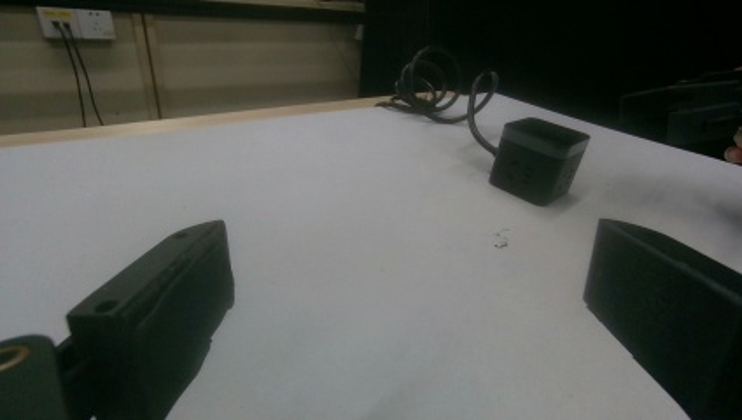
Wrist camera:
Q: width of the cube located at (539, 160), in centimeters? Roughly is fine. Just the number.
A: 7
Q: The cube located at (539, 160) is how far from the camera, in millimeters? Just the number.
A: 313
